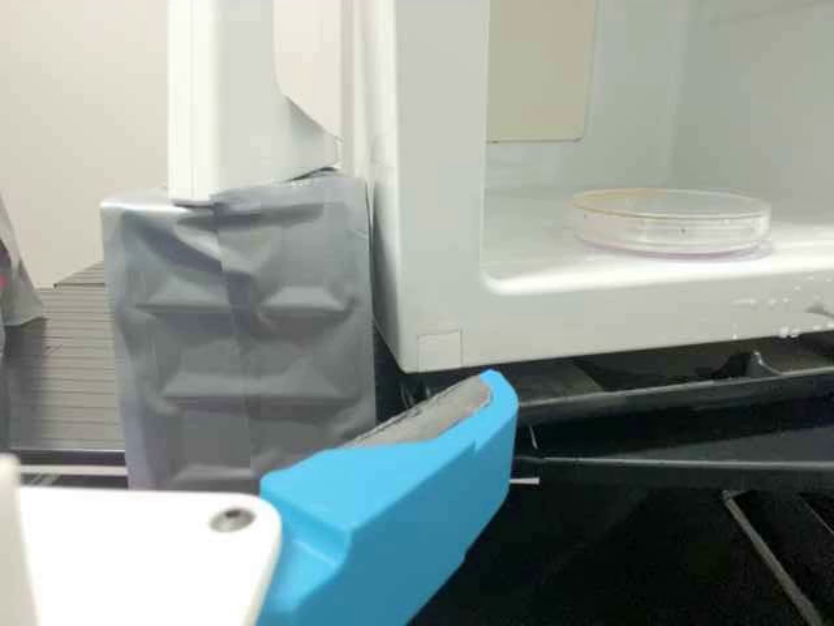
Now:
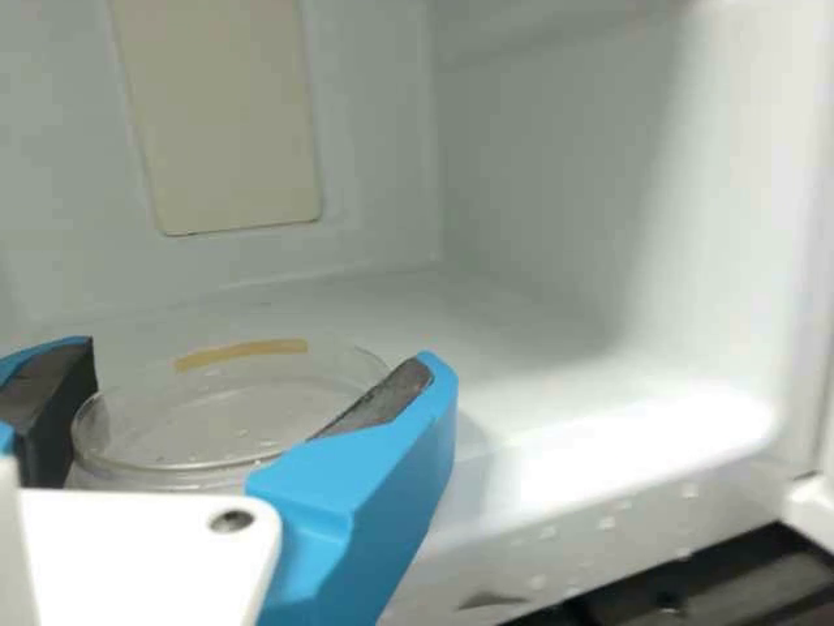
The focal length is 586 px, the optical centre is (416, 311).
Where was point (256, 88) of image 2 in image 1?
[557, 33]
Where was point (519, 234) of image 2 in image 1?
[757, 148]
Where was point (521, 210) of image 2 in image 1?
[763, 130]
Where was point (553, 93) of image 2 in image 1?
[809, 41]
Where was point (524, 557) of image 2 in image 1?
[828, 288]
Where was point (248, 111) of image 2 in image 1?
[549, 51]
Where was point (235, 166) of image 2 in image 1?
[531, 92]
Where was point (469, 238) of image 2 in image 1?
[699, 158]
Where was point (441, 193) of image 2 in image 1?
[674, 125]
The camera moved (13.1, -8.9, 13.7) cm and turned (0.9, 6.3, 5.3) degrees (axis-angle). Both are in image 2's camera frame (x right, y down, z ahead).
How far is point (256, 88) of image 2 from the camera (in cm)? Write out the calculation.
In image 1: (557, 33)
Lens distortion: small
Corrected for the turn = (557, 33) rotated by (-0.9, -6.3, -5.3) degrees = (465, 40)
Parallax in x = 465 - 256 = 209 px
Pixels from centre = 465 - 416 = 49 px
Depth = (focal length × move right - pixels from centre × move ahead) / parallax = (586 × 13.1 - 49 × 13.7) / 209 = (7676.6 - 671.3) / 209 = 7005.3 / 209 = 33.5 cm
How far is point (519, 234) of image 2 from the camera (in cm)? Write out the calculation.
In image 1: (757, 148)
Lens distortion: small
Corrected for the turn = (757, 148) rotated by (-0.9, -6.3, -5.3) degrees = (660, 140)
Parallax in x = 660 - 519 = 141 px
Pixels from centre = 660 - 416 = 244 px
Depth = (focal length × move right - pixels from centre × move ahead) / parallax = (586 × 13.1 - 244 × 13.7) / 141 = (7676.6 - 3342.8) / 141 = 4333.8 / 141 = 30.7 cm
